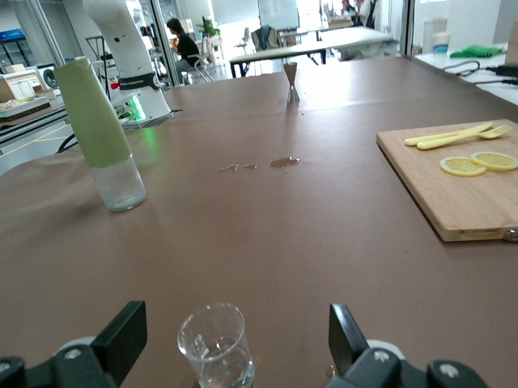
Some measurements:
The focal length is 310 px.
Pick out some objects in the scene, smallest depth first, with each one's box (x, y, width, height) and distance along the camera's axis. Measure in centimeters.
clear drinking glass: [177, 302, 78, 86]; 27.0 cm
wooden cutting board: [377, 120, 141, 122]; 36.6 cm
lemon slice: [471, 151, 47, 20]; 44.1 cm
lemon slice: [440, 157, 46, 19]; 45.0 cm
green glass bottle: [54, 57, 92, 154]; 47.9 cm
yellow knife: [405, 122, 88, 24]; 53.6 cm
metal jigger: [283, 62, 16, 41]; 91.5 cm
green cloth: [450, 45, 56, 13]; 122.0 cm

